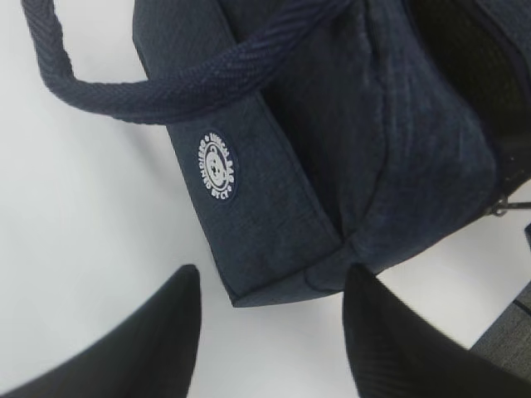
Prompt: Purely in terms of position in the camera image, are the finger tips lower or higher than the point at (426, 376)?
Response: The finger tips are higher in the camera image.

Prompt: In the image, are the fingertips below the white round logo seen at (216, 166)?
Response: Yes.

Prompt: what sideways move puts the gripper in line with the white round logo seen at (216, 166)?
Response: Something like 2.8 cm left.

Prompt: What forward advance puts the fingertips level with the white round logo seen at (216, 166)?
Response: The white round logo seen at (216, 166) is 9.6 cm ahead.

